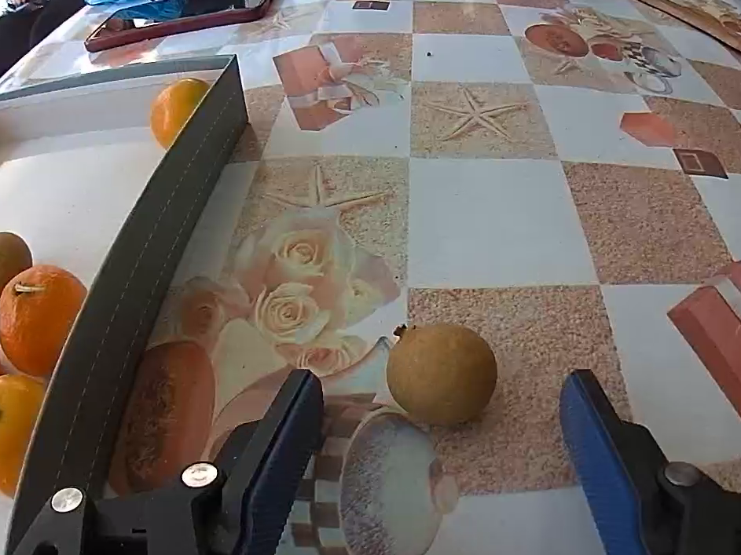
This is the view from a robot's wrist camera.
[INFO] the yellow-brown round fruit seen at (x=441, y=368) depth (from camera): 0.110m
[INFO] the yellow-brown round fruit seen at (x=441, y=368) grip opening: 0.027m
